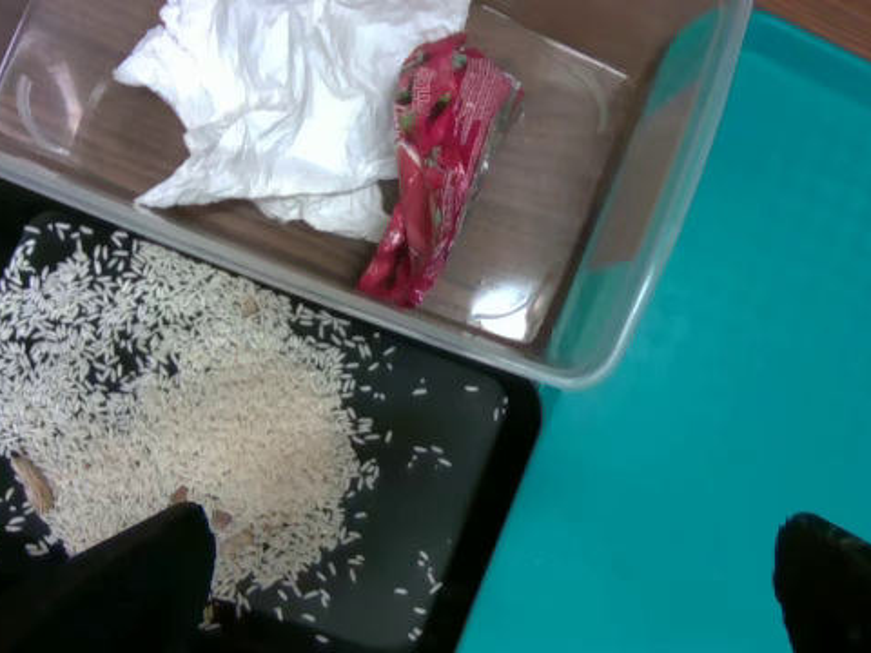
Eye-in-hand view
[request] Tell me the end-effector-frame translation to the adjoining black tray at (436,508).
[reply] 3 cm to the left; 14 cm down; 16 cm forward
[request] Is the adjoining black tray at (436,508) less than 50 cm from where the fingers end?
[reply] Yes
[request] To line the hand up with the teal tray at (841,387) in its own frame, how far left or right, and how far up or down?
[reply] 19 cm to the right; 10 cm down
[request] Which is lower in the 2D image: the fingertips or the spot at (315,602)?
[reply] The spot at (315,602)
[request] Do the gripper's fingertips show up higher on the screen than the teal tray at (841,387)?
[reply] No
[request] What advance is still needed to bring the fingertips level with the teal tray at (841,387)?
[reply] 21 cm
